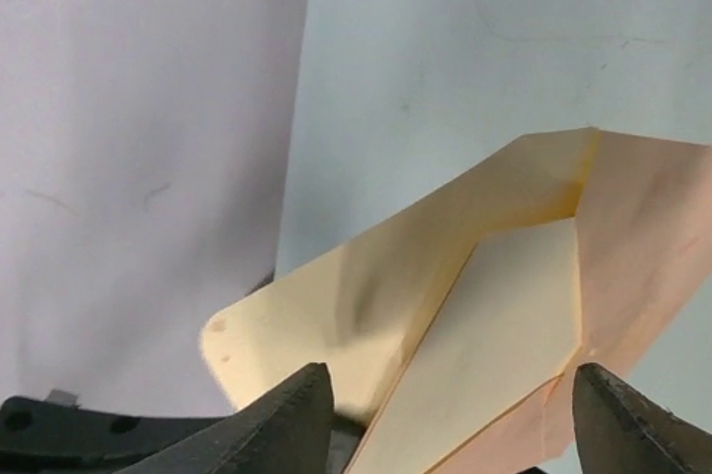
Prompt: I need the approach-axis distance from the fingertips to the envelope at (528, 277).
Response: 1.8 cm.

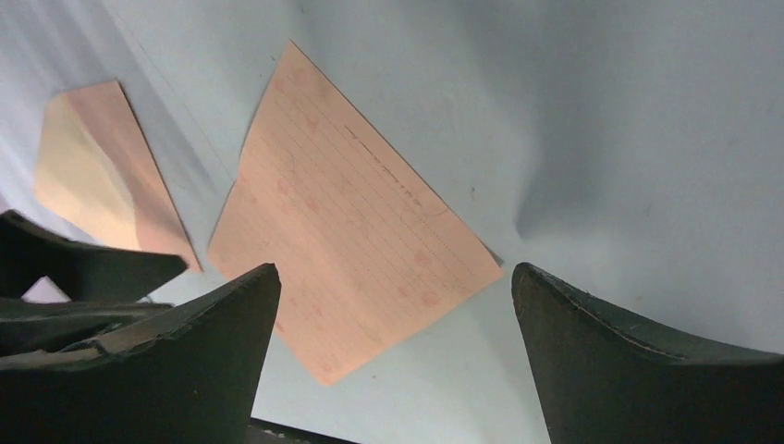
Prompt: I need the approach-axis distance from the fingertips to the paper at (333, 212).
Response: 5.6 cm.

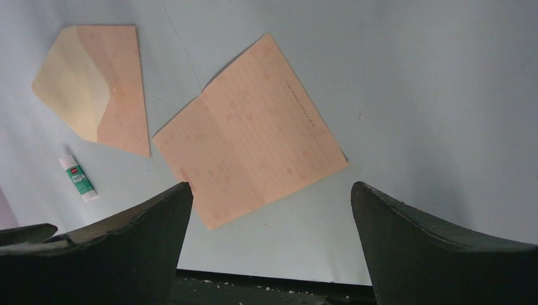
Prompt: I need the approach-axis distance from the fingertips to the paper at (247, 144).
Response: 10.8 cm.

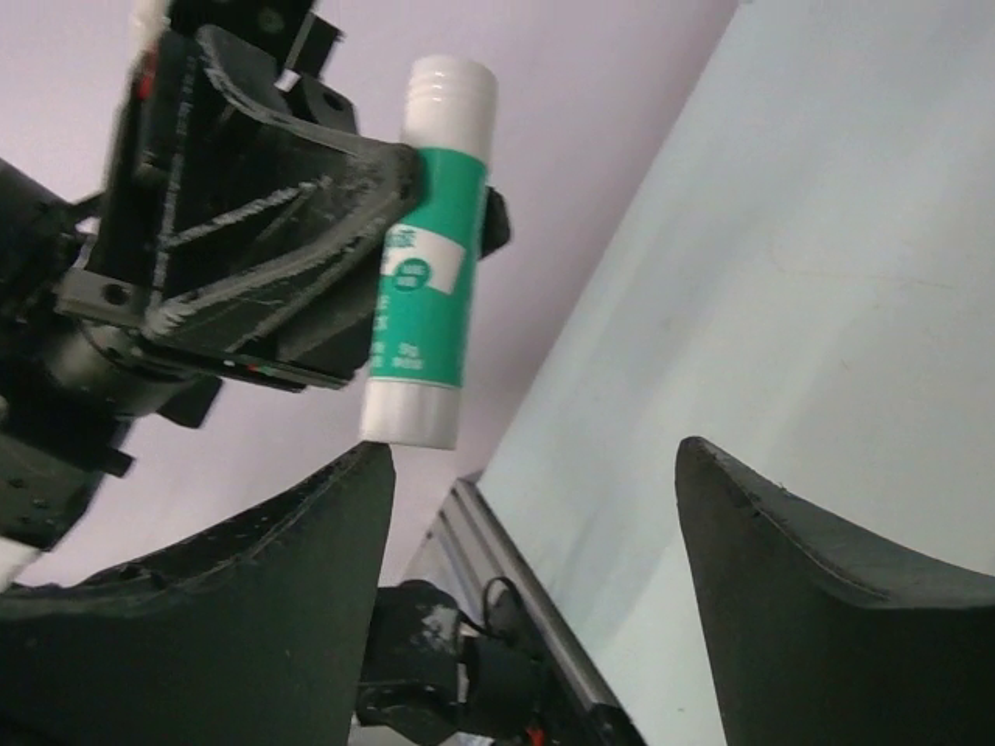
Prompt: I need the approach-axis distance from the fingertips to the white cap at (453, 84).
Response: 5.3 cm.

